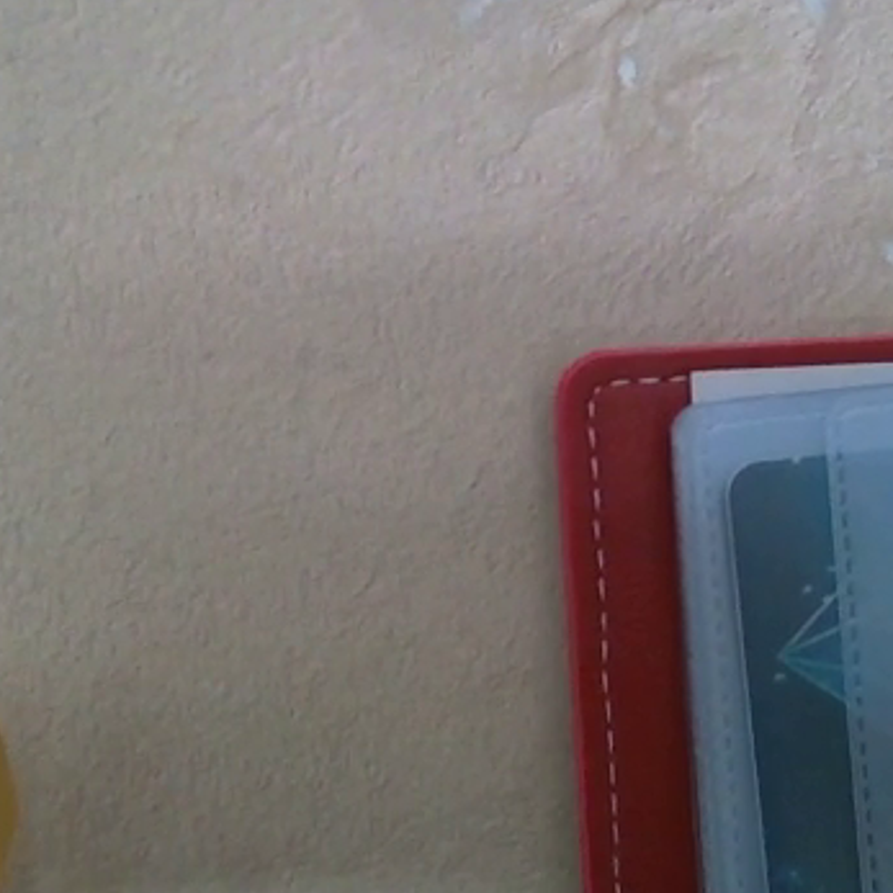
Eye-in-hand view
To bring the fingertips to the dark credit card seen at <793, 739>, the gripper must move 1.1 inches right, 0.0 inches down and 0.0 inches back.
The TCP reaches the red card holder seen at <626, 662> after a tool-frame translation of 0.5 inches right, 0.1 inches up and 0.3 inches forward.
